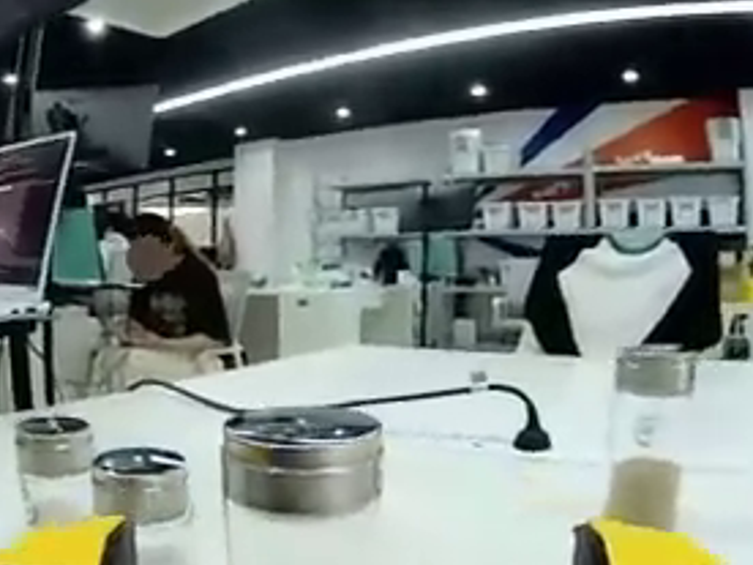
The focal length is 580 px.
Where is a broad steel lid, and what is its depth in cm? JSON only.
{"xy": [296, 459], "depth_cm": 16.6}
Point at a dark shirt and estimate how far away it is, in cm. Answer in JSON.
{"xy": [181, 304], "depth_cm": 232.2}
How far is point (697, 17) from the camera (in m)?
3.75
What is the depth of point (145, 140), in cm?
197.8
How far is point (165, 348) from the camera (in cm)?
217.1
